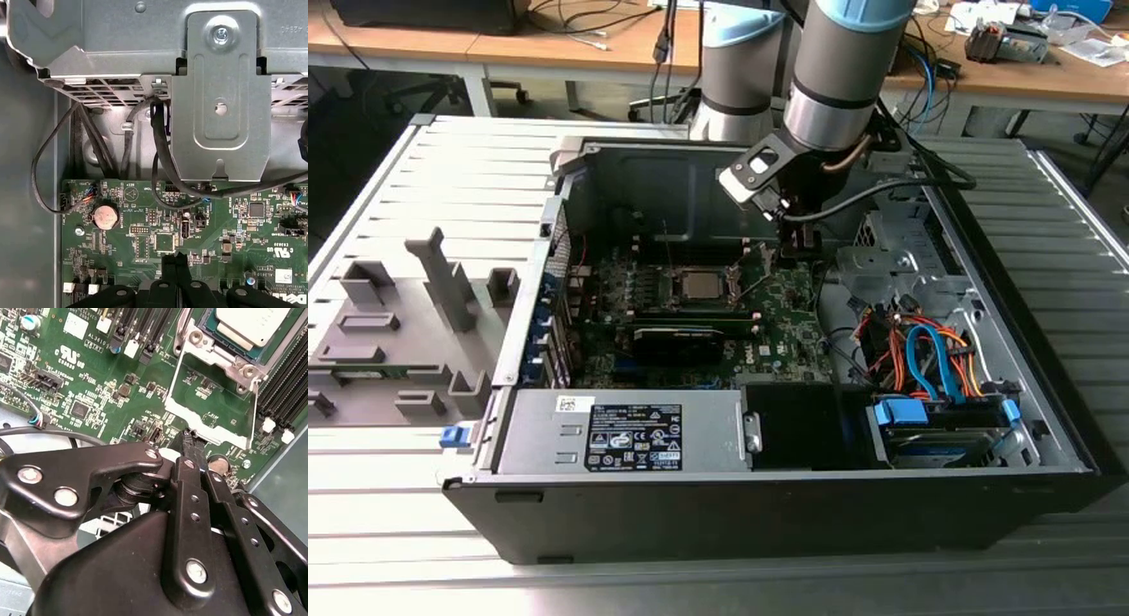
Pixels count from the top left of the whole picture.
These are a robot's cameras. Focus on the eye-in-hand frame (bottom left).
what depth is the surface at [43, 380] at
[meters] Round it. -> about 0.17 m
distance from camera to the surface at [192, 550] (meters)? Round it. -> about 0.07 m
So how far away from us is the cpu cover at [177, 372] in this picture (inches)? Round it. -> about 7 in
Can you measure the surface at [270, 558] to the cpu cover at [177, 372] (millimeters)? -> about 140 mm
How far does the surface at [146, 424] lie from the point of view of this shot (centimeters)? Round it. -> about 20 cm
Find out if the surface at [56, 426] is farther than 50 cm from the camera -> no
